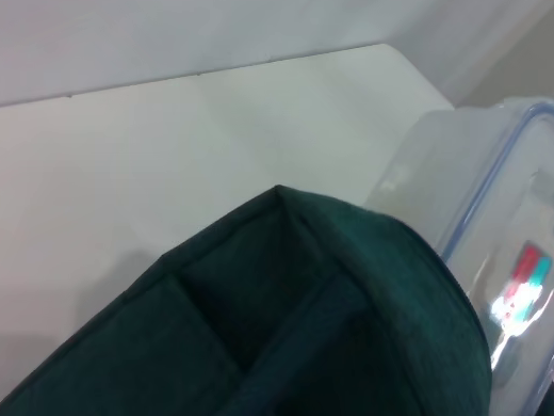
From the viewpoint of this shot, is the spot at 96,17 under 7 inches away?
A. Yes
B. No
B.
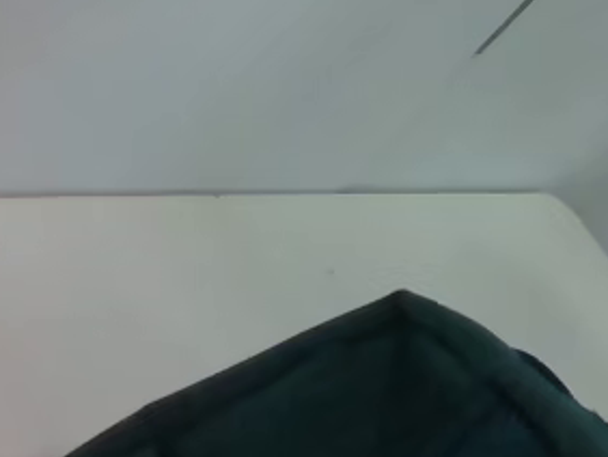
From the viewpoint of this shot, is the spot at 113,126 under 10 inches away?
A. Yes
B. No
B.
